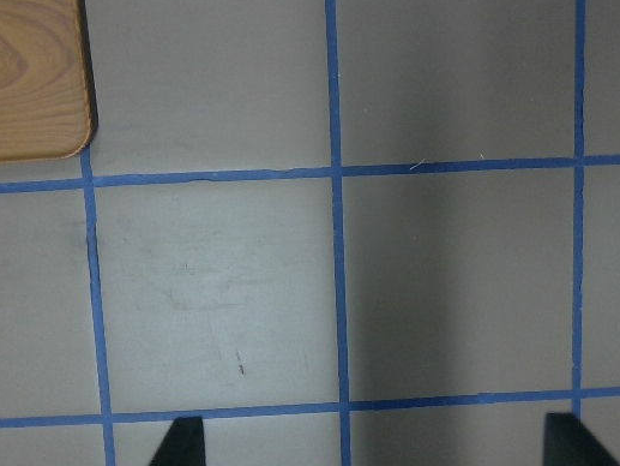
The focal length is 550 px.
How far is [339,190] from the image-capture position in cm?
54.5

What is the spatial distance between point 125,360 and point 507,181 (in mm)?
421

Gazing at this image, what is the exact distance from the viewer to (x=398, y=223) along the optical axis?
54.8 centimetres

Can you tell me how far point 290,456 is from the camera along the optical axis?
575 mm

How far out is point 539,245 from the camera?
55.0cm

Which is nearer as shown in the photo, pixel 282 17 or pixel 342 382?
pixel 282 17

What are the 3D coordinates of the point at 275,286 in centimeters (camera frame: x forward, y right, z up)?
(55.6, -3.5, -5.3)

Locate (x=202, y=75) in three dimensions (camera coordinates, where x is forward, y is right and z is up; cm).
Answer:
(53.3, -10.3, 15.1)

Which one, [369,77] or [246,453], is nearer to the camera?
[369,77]

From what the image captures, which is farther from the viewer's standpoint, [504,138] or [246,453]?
[246,453]

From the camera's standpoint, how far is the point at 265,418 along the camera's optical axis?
57.1 centimetres

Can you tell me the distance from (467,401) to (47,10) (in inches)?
22.05

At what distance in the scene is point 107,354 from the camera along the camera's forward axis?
0.564 m

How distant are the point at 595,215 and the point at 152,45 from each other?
46.5 centimetres

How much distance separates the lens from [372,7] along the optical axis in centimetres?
52.5

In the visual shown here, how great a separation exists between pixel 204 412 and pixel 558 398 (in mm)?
364

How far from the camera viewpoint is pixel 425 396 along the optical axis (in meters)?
0.568

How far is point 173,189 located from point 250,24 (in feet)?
0.571

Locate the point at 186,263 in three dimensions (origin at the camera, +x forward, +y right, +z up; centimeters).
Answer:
(55.3, -12.2, -3.0)

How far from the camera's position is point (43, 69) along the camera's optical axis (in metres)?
0.529

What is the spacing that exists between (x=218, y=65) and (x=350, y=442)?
0.400m
